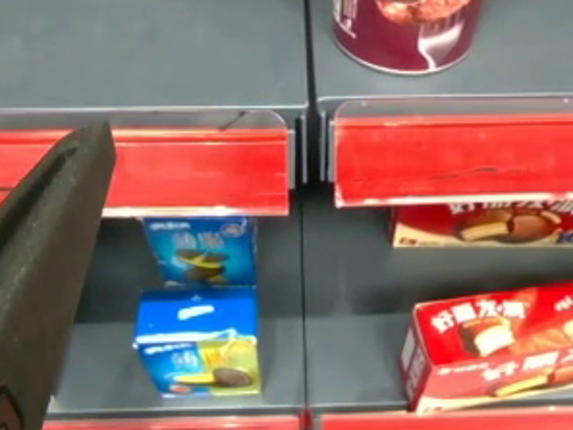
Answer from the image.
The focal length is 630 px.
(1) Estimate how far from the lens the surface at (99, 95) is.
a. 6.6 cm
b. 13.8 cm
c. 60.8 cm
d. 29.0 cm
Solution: d
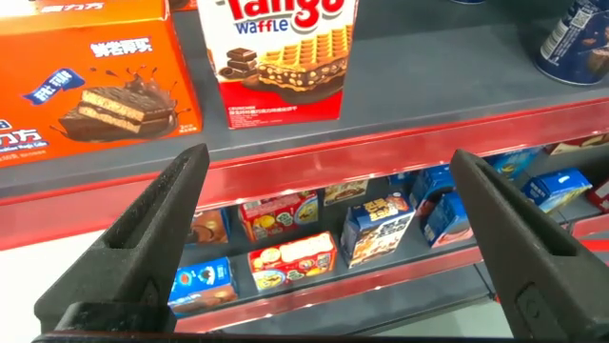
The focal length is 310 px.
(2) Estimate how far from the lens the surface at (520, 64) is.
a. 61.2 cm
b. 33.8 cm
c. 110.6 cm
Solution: b
